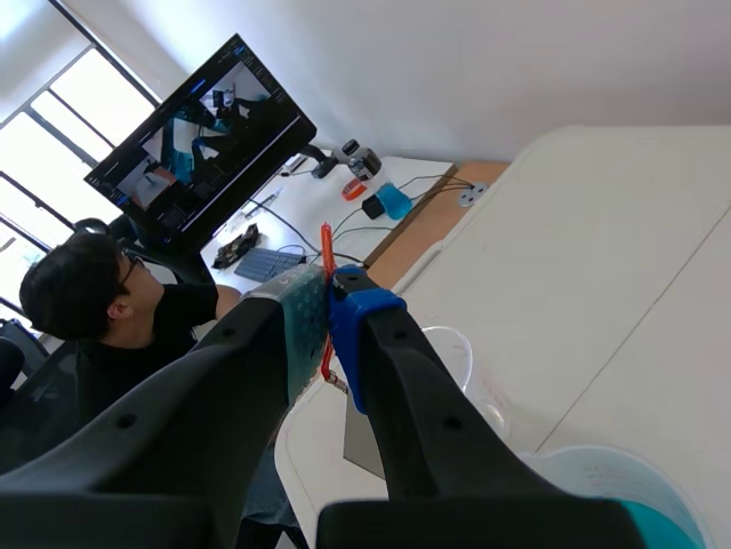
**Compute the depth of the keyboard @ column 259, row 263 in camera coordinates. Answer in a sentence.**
Along the camera's viewing axis, the keyboard @ column 259, row 263 is 148.8 centimeters out.

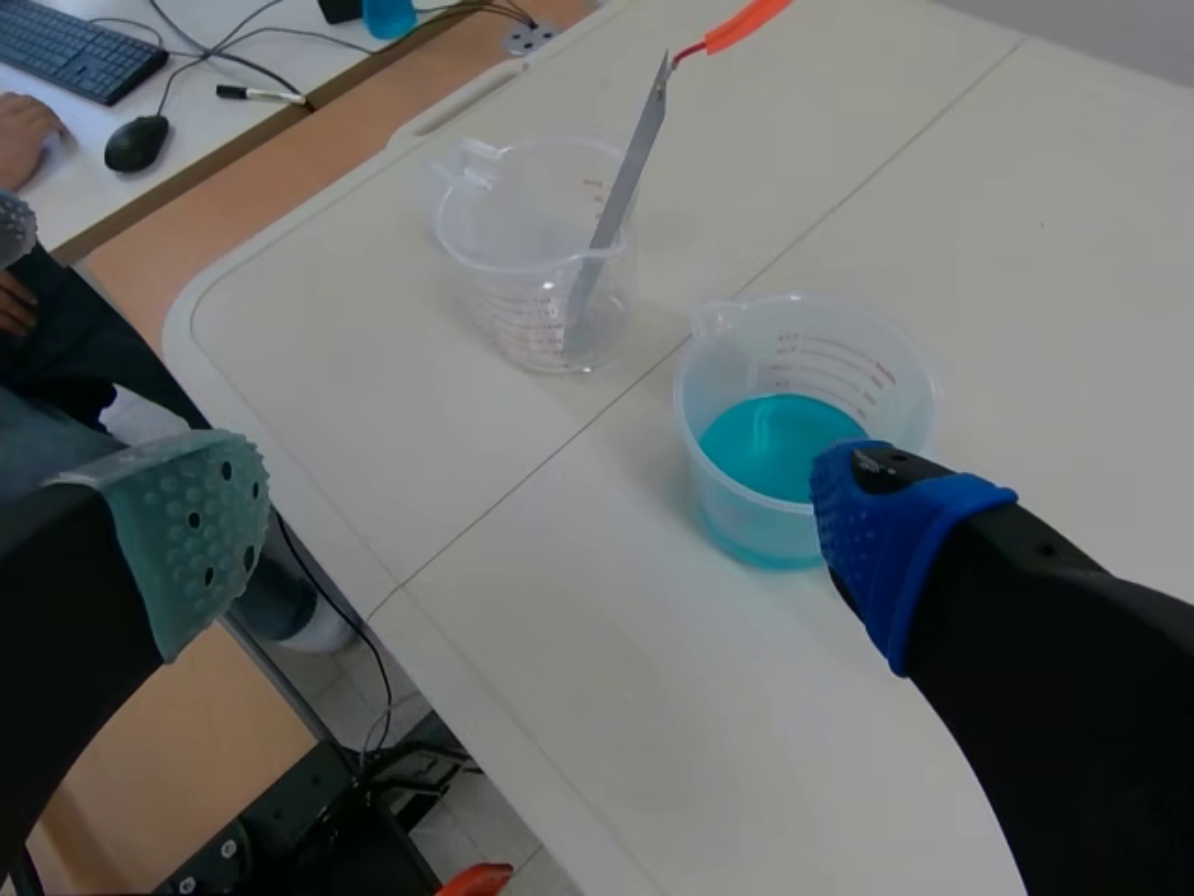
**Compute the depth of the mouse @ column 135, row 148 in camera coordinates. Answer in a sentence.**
Along the camera's viewing axis, the mouse @ column 135, row 148 is 89.4 centimeters out.

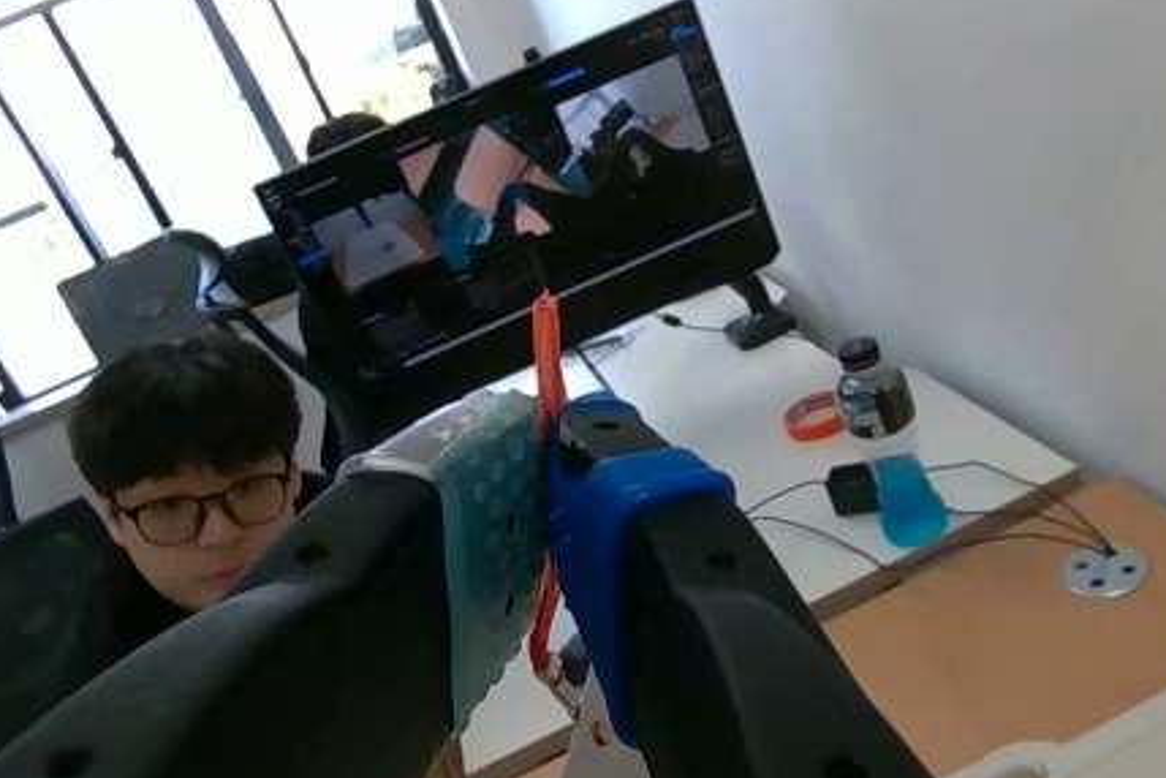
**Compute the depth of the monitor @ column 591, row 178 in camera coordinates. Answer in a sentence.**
Along the camera's viewing axis, the monitor @ column 591, row 178 is 142.2 centimeters out.

